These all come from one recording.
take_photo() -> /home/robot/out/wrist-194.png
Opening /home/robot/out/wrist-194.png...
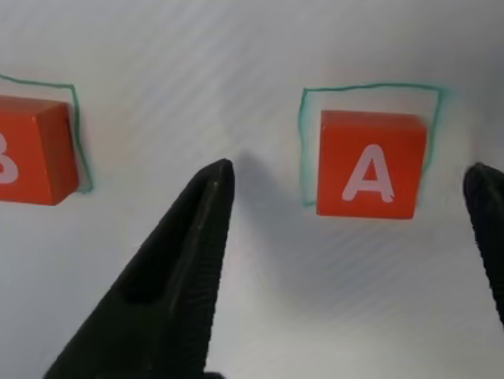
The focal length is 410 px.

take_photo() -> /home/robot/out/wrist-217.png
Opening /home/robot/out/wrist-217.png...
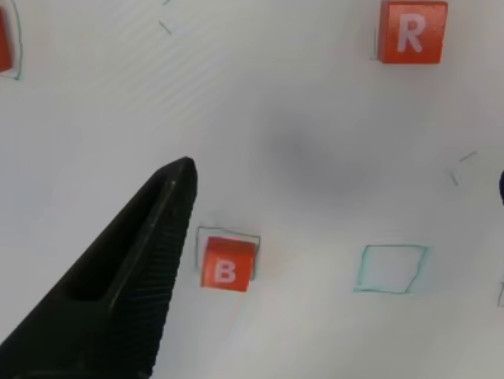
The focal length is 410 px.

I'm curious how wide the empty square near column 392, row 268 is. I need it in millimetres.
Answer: About 43 mm.
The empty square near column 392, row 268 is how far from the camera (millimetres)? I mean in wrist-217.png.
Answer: About 283 mm.
